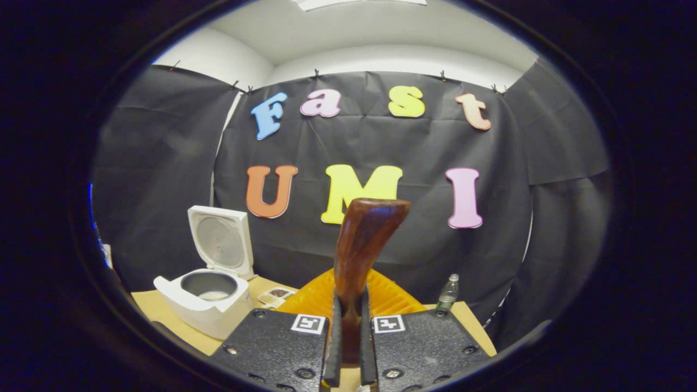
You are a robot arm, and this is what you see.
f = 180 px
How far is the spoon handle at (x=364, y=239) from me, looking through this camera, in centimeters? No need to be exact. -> 8 centimeters
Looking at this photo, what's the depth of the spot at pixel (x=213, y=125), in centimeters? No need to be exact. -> 72 centimeters
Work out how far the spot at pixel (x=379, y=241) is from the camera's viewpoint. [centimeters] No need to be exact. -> 8 centimeters
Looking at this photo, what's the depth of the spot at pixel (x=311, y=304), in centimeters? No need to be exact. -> 9 centimeters
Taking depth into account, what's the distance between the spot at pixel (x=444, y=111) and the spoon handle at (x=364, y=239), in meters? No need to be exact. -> 1.05 meters
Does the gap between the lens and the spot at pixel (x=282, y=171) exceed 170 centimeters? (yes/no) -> No
